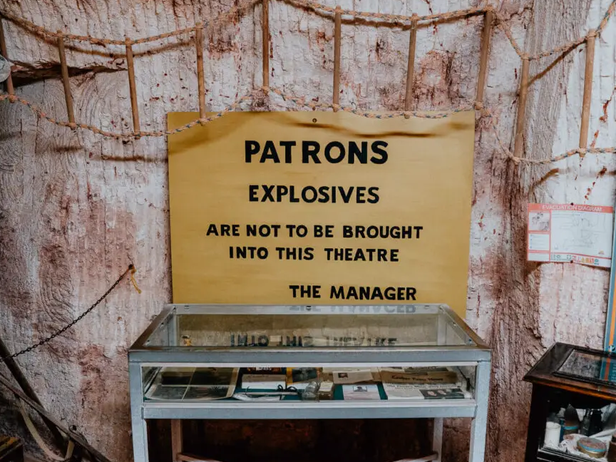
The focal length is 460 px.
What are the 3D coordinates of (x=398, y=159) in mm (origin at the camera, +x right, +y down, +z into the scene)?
(469, -373, 2379)

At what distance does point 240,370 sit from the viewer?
208cm

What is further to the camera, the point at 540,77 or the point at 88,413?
the point at 88,413

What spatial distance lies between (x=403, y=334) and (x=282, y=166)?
1055mm

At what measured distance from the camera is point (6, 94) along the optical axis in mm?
2389

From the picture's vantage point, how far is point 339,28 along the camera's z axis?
2.18 metres

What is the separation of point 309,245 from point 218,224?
0.50 metres

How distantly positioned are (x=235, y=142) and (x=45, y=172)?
3.52ft

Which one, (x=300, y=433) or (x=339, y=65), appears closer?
(x=339, y=65)

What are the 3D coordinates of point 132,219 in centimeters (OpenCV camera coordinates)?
(-96, -6, 250)

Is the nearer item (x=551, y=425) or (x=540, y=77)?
(x=551, y=425)

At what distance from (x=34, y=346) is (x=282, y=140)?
1.65 meters

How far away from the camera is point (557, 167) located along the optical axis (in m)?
2.09

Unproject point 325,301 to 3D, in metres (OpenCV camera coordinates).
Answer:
(0.09, 0.38, 2.48)

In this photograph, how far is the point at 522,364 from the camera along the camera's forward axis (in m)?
2.28

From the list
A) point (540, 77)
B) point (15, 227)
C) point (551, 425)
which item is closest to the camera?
point (551, 425)

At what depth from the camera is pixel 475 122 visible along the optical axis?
235 centimetres

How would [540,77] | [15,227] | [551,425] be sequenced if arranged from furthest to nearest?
[15,227] > [540,77] > [551,425]

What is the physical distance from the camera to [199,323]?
7.70ft

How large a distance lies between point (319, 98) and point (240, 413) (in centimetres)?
156

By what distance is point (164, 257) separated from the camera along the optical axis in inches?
99.2

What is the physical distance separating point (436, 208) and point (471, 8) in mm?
999

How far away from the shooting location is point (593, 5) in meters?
1.93
